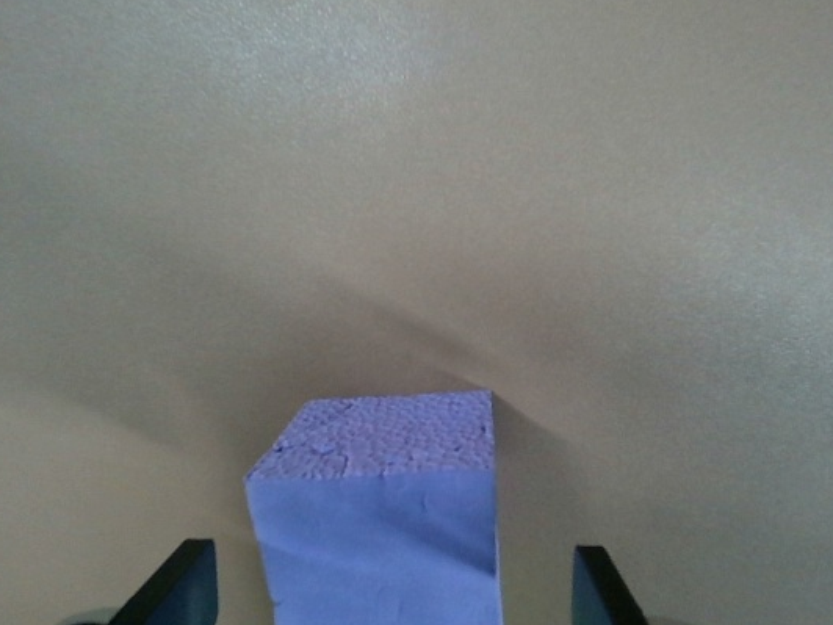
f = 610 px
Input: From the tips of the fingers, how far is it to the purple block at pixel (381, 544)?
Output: The fingertips are 2.1 cm from the purple block at pixel (381, 544).
